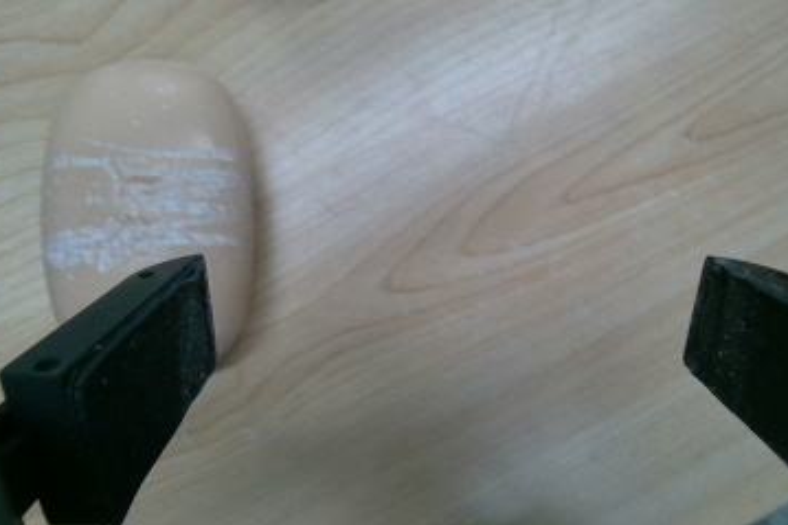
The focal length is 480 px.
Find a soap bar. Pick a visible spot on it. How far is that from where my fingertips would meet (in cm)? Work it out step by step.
Where the fingertips would meet: at (442, 272), depth ≈ 11.2 cm
Soap bar: at (143, 185), depth ≈ 12.6 cm
Ahead = object depth - fingertip depth = 12.6 - 11.2 = 1.4 cm
Right of the fingertips ≈ -7.8 cm
Down from the fingertips ≈ -2.3 cm
Distance = √(ahead² + right² + down²) = √(1.4² + (-7.8)² + (-2.3)²) = 8.3 cm
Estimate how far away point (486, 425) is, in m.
0.156
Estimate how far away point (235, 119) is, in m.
0.138
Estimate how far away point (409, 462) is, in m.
0.154
